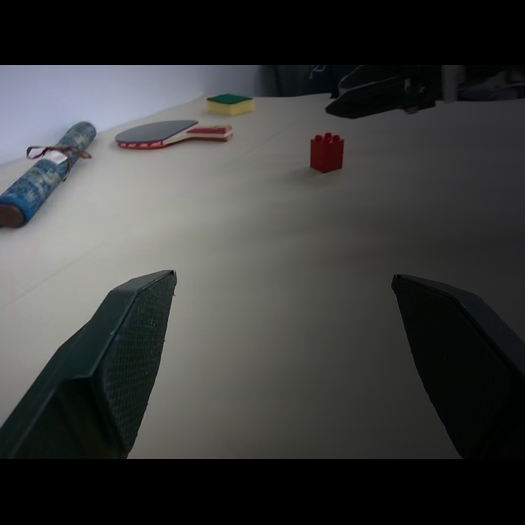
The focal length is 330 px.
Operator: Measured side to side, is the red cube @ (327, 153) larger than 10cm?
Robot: no
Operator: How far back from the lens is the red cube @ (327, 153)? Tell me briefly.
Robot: Somewhere near 40.5cm.
